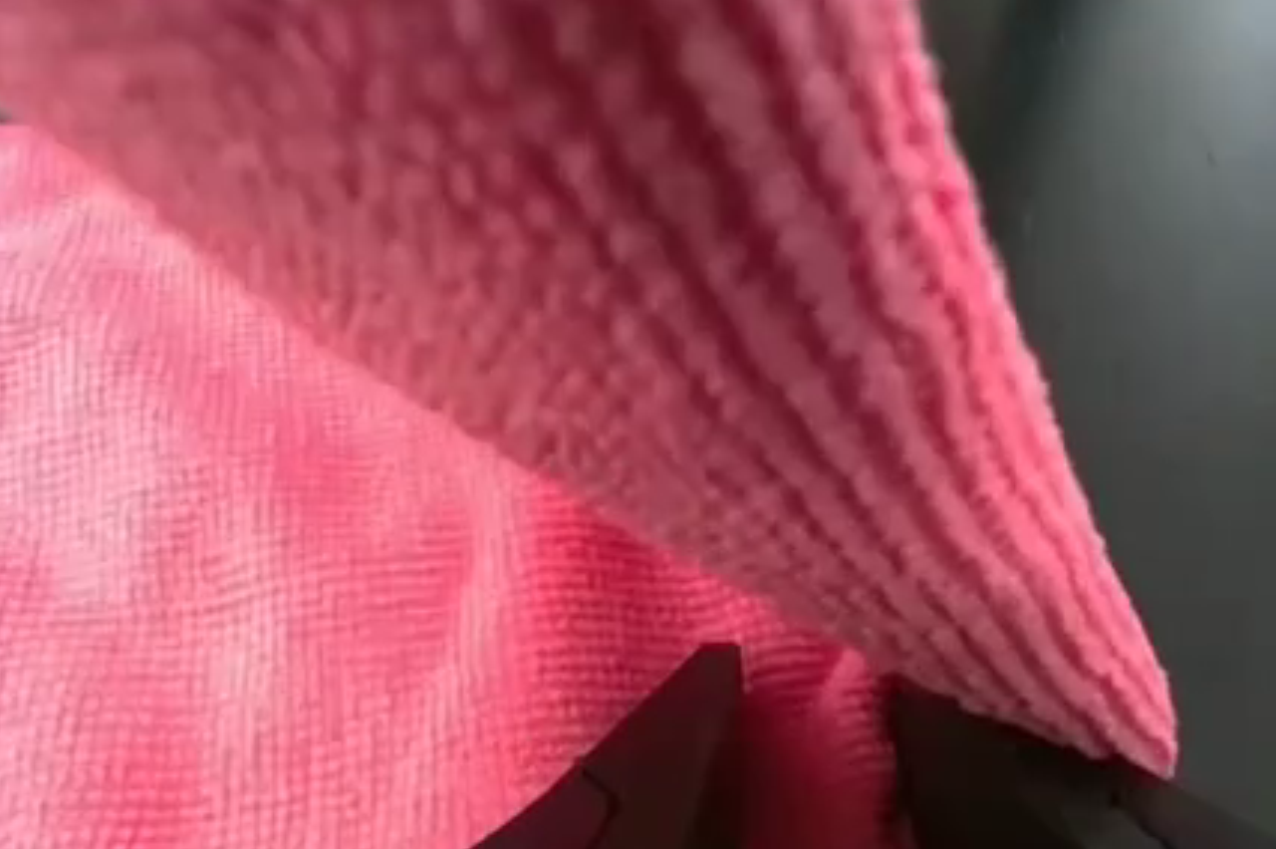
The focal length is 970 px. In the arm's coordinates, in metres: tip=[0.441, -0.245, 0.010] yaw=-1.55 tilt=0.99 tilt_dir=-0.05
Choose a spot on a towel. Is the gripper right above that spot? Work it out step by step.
Towel: at (667, 246)
Where the gripper would land: (827, 693)
Error right in the picture ≈ -0.021 m
Error up in the picture ≈ -0.008 m, after correcting for the viewing angle (in raw pixels, the point is above the landing spot)
Picture right, in the arm's axes = (cos(yaw), sin(yaw)) = (cos(-1.55), sin(-1.55)) = (0.021, -1.000)
Picture up, in the arm's axes = (-sin(yaw), cos(yaw)) = (1.000, 0.021)
Move = error right * picture right + error up * picture up = -0.021 * (0.021, -1.000) + (-0.008) * (1.000, 0.021) = (-0.008, 0.021) m
Target = tip + move = (0.441, -0.245) + (-0.008, 0.021) = (0.433, -0.224) m
Distance to move = sqrt((-0.008)^2 + 0.021^2) = 0.022 m
Lined up (within 0.02 m)? 0.022 >= 0.02, so no
